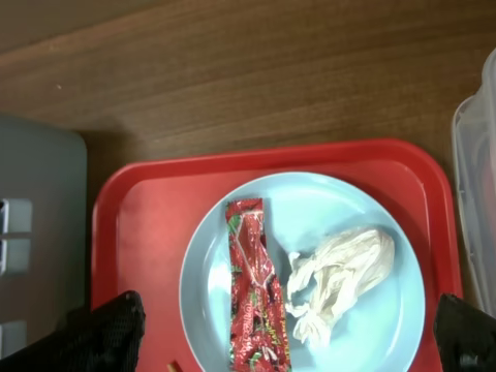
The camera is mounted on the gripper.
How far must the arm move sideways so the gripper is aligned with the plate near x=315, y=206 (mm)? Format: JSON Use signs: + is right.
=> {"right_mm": 21}
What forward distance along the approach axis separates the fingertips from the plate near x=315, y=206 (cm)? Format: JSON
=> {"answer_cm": 16.3}
